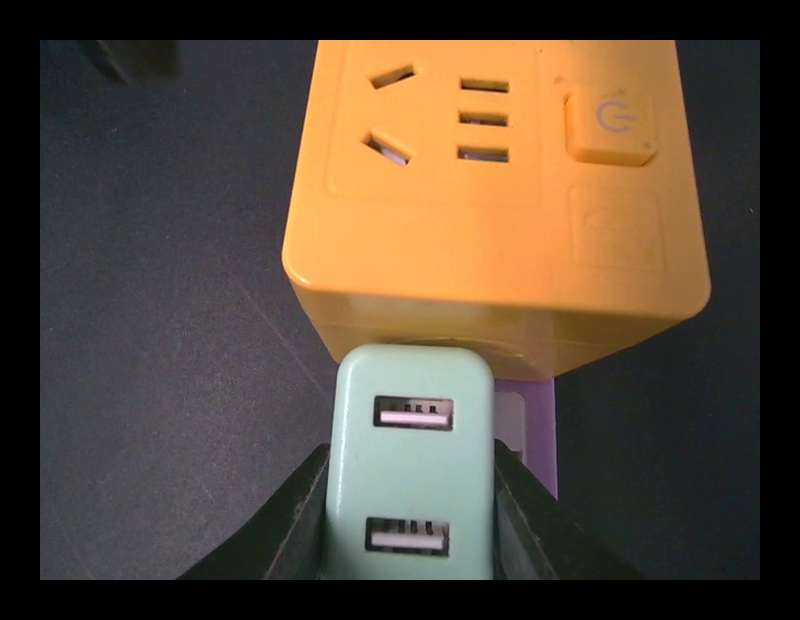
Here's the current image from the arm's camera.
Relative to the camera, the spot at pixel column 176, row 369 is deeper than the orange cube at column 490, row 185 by 88 mm.
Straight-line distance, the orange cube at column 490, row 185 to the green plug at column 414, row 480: 45 mm.
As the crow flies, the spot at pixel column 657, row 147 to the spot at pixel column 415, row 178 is 35 mm.
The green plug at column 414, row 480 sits 66 mm from the camera.
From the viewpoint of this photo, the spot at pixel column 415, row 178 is 62 mm away.
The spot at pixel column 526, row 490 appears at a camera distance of 68 mm.
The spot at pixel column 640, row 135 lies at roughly 63 mm from the camera.
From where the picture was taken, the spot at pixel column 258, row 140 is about 174 mm away.
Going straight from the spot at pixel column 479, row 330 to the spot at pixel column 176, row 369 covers 119 mm.
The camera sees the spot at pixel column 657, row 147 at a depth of 62 mm.
